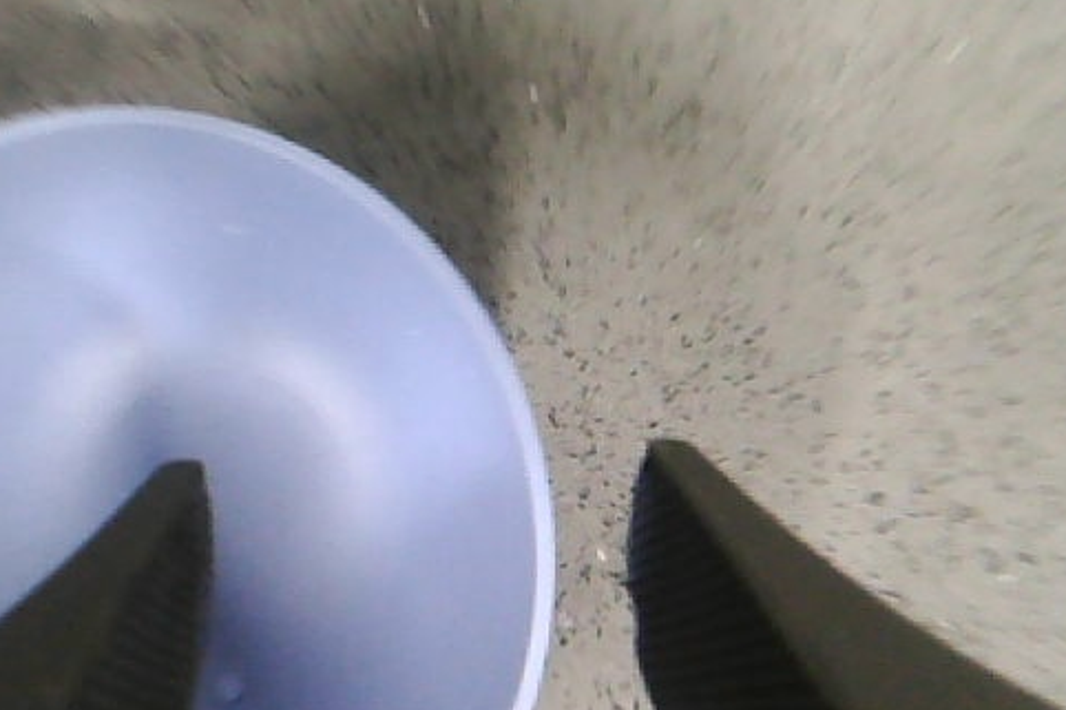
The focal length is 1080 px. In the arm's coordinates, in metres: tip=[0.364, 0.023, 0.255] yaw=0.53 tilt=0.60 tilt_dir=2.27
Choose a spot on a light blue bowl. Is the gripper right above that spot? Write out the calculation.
Light blue bowl: pixel (71, 301)
Spot straight below the gripper: (483, 511)
Offset right in the picture ≈ -0.087 m
Offset up in the picture ≈ 0.045 m
Picture right, in the arm's axes = (cos(yaw), sin(yaw)) = (cos(0.53), sin(0.53)) = (0.863, 0.506)
Picture up, in the arm's axes = (-sin(yaw), cos(yaw)) = (-0.506, 0.863)
Move = offset right * picture right + offset up * picture up = -0.087 * (0.863, 0.506) + 0.045 * (-0.506, 0.863) = (-0.098, -0.005) m
New position = tip + move = (0.364, 0.023) + (-0.098, -0.005) = (0.266, 0.018) m
Distance to move = sqrt((-0.098)^2 + (-0.005)^2) = 0.098 m
Lined up (within 0.02 m)? 0.098 >= 0.02, so no
